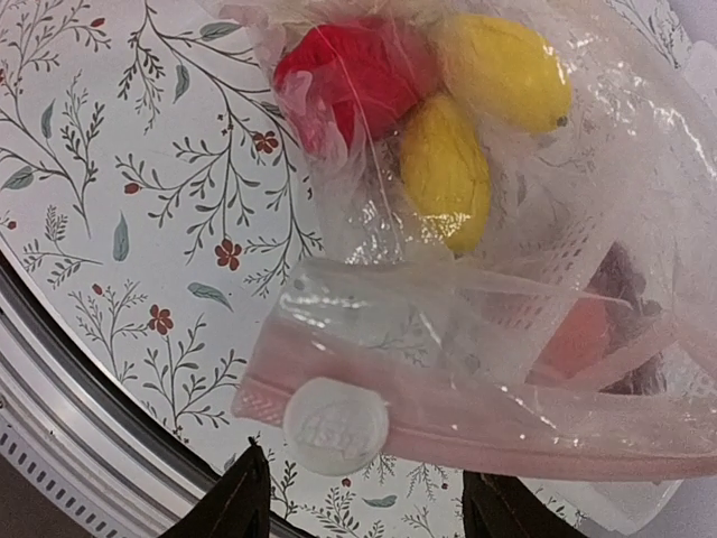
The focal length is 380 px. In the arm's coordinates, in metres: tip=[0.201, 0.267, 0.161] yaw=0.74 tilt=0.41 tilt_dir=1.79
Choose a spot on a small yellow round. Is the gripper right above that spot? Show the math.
Small yellow round: pixel (444, 165)
Spot straight below the gripper: (313, 330)
Gap right in the picture ≈ 0.062 m
Gap up in the picture ≈ 0.093 m
Picture right, in the arm's axes = (cos(yaw), sin(yaw)) = (cos(0.74), sin(0.74)) = (0.738, 0.674)
Picture up, in the arm's axes = (-sin(yaw), cos(yaw)) = (-0.674, 0.738)
Move = gap right × picture right + gap up × picture up = 0.062 × (0.738, 0.674) + 0.093 × (-0.674, 0.738) = (-0.017, 0.110) m
New position = tip + move = (0.201, 0.267) + (-0.017, 0.110) = (0.184, 0.377) m
Distance to move = √((-0.017)² + 0.110²) = 0.111 m
Lined up (within 0.02 m)? 0.111 ≥ 0.02, so no
